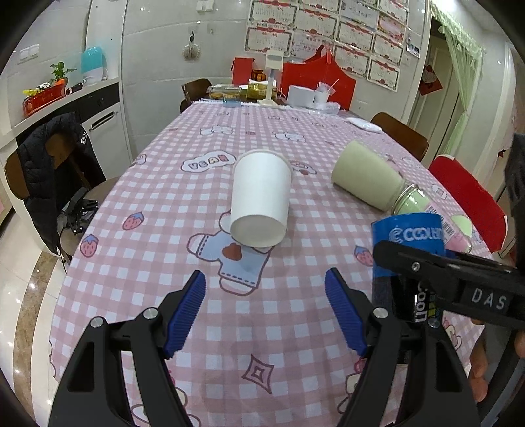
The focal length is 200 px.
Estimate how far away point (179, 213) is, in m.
0.229
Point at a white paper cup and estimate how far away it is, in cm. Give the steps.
Location: (261, 172)
Edges: (255, 247), (264, 150)
Span in pixels = √((264 - 255)² + (247 - 150)²) = 97 px
Actual span ≈ 10.6 cm
Depth = focal length × actual span / span in pixels = 200 × 10.6 / 97 = 21.9 cm
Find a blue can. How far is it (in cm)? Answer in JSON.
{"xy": [402, 295], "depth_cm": 10.6}
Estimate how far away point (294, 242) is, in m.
0.221
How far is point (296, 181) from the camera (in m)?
0.314
